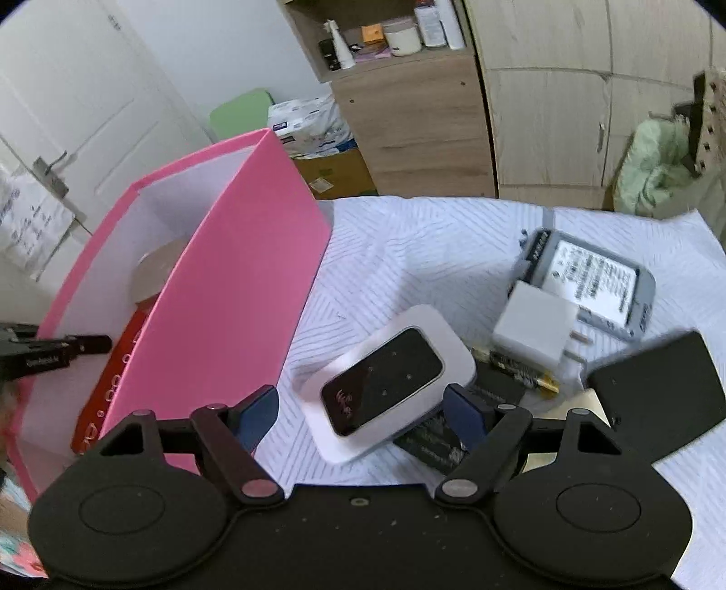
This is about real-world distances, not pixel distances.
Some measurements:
From the spot at pixel <398, 460> to the spot at pixel <96, 193> it is 145.2 cm.
The segment joining the spot at pixel <337, 168> and the spot at pixel <296, 89> has a length of 42.7 cm.
Behind the spot at pixel <398, 460>, at a greater camera distance, sits the spot at pixel <296, 89>, by 106.0 cm.
The depth of the spot at pixel <96, 193> is 98.7 cm.
From the camera's viewpoint, the farther of the spot at pixel <194, 238> and the spot at pixel <330, 358> is the spot at pixel <330, 358>.
The distance between the lens and the spot at pixel <515, 131> is 84.4 cm.
The picture puts the spot at pixel <337, 168> at a depth of 132.9 cm.
